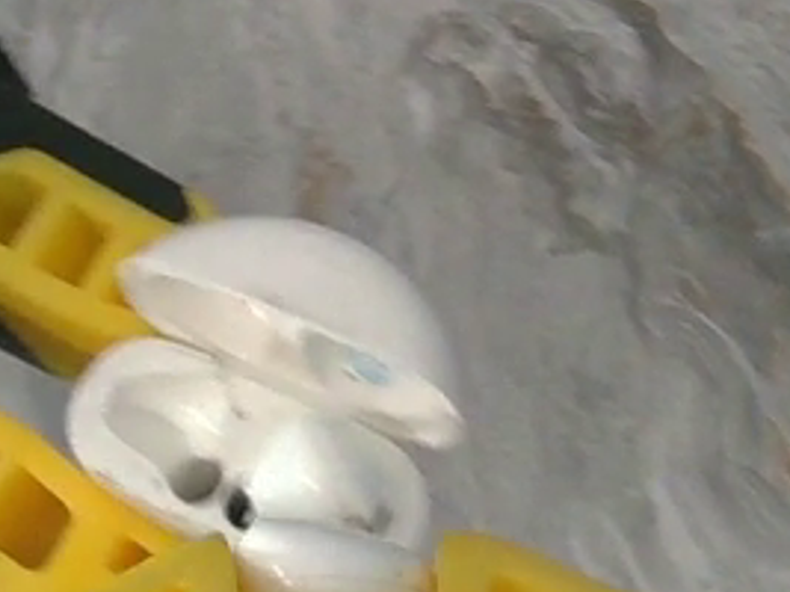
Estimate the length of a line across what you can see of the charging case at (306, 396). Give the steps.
Real span ≈ 4.4 cm
Edges: (132, 340), (450, 443)
Span in the image = √((450 − 132)² + (443 − 340)²) = 334 px
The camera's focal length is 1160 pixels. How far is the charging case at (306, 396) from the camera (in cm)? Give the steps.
Depth = focal length × real span ÷ span in the image = 1160 × 4.4 ÷ 334 = 15.3 cm
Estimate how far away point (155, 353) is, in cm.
15.3
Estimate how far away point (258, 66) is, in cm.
41.1
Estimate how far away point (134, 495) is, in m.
0.145
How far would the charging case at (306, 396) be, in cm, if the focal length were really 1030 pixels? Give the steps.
Depth = focal length × real span ÷ span in the image = 1030 × 4.4 ÷ 334 = 13.6 cm
